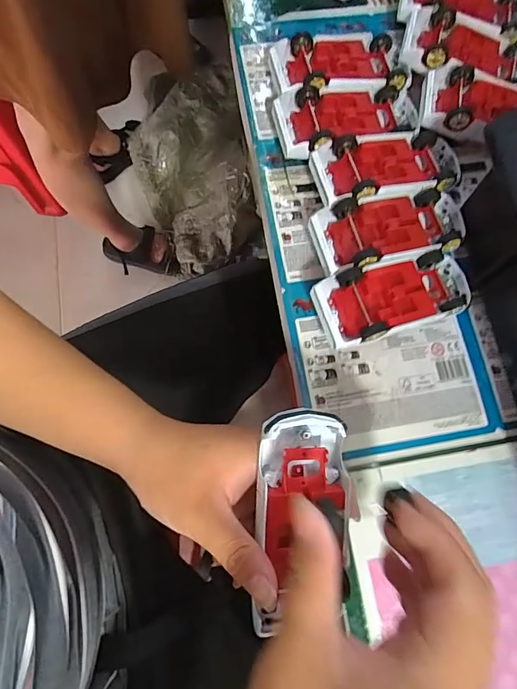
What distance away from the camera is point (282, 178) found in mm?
373

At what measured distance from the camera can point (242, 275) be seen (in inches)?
21.32

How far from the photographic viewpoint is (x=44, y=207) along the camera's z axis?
3.635 ft

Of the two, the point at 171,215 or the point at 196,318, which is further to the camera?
the point at 171,215

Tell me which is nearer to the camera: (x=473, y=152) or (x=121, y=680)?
(x=121, y=680)

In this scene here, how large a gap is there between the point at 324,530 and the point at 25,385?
22.2 centimetres

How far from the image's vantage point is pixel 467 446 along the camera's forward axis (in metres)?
0.320

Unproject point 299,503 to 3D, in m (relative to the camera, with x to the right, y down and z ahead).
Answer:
(0.019, 0.074, 0.193)

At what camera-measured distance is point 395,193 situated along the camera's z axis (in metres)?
0.341

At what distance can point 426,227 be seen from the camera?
35.6cm

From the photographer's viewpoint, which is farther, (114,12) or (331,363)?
(114,12)

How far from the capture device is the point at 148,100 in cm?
109.5

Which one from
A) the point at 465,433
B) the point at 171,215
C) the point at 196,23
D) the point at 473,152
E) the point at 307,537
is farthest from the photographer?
the point at 196,23

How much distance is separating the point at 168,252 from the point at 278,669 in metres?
0.997

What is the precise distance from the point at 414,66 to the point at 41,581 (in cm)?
51.0

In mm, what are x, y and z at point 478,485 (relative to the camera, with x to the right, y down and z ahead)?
(166, 106, 314)

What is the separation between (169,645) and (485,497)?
0.965 ft

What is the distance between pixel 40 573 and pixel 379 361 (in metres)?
0.280

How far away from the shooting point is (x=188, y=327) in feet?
1.797

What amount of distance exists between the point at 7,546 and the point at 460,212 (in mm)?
410

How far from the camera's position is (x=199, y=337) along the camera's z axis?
55.6cm

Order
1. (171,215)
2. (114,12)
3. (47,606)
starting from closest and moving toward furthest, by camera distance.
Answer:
(47,606), (114,12), (171,215)

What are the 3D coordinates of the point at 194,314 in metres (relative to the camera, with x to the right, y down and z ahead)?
(-0.083, -0.038, 0.542)
